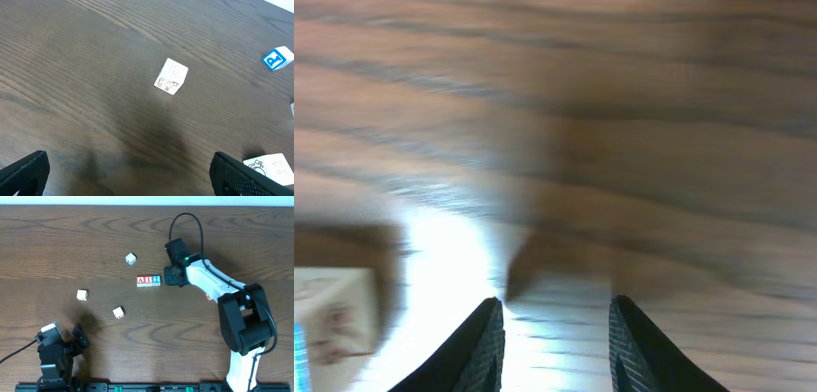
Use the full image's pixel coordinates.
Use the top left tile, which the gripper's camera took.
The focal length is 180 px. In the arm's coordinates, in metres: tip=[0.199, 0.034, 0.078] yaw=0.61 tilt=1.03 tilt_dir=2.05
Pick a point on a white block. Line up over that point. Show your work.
White block: pixel (171, 76)
Where the gripper would land: (106, 181)
Gap right in the picture: about 0.069 m
Gap up in the picture: about 0.116 m
Picture right, in the arm's axes = (cos(yaw), sin(yaw)) = (cos(0.61), sin(0.61)) = (0.820, 0.573)
Picture up, in the arm's axes = (-sin(yaw), cos(yaw)) = (-0.573, 0.820)
Move = gap right * picture right + gap up * picture up = 0.069 * (0.820, 0.573) + 0.116 * (-0.573, 0.820) = (-0.010, 0.135) m
New position = tip + move = (0.199, 0.034) + (-0.010, 0.135) = (0.189, 0.169) m
Length of the move = sqrt((-0.010)^2 + 0.135^2) = 0.135 m
Already lined up (within 0.02 m)? 0.135 >= 0.02, so no
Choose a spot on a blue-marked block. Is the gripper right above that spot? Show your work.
Blue-marked block: pixel (278, 57)
Where the gripper would land: (106, 181)
Gap right in the picture: about 0.280 m
Gap up in the picture: about 0.201 m
Picture right, in the arm's axes = (cos(yaw), sin(yaw)) = (cos(0.61), sin(0.61)) = (0.820, 0.573)
Picture up, in the arm's axes = (-sin(yaw), cos(yaw)) = (-0.573, 0.820)
Move = gap right * picture right + gap up * picture up = 0.280 * (0.820, 0.573) + 0.201 * (-0.573, 0.820) = (0.114, 0.325) m
New position = tip + move = (0.199, 0.034) + (0.114, 0.325) = (0.313, 0.359) m
Length of the move = sqrt(0.114^2 + 0.325^2) = 0.344 m
Lined up (within 0.02 m)? 0.344 >= 0.02, so no
